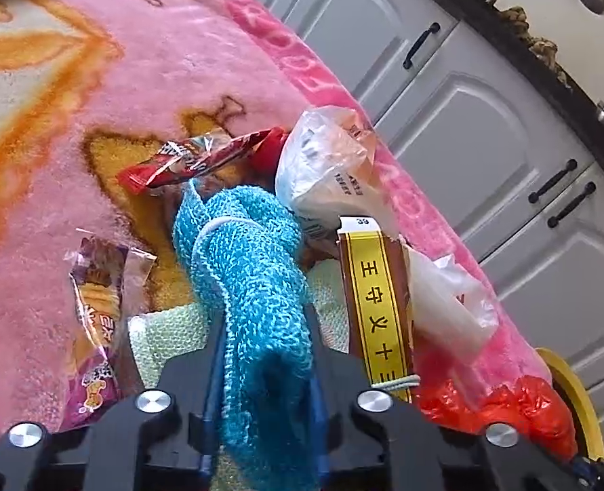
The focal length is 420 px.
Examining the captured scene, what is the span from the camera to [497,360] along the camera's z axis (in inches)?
11.85

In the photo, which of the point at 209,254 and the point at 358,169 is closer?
the point at 209,254

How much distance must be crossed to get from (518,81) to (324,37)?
0.499m

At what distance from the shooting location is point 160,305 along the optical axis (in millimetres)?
182

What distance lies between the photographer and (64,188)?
18.4cm

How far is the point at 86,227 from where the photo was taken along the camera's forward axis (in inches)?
7.11

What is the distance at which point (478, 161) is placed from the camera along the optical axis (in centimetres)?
80.9

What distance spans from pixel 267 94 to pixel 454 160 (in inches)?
24.16

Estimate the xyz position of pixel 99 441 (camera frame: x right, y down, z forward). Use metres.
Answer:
(-0.035, 0.036, 0.063)

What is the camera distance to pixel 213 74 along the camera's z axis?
322 millimetres

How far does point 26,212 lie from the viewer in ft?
0.539

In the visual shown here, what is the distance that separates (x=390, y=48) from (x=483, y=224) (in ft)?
1.442

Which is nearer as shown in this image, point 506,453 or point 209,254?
point 506,453

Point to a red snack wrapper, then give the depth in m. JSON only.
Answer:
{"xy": [205, 160], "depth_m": 0.226}

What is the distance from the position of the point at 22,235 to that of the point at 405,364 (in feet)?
0.580

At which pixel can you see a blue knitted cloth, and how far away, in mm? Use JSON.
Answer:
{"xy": [252, 268], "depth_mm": 125}

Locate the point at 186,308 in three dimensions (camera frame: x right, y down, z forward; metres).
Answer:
(-0.046, 0.025, 0.160)

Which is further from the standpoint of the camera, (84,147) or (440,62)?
(440,62)

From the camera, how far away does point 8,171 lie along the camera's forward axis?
16.9 centimetres
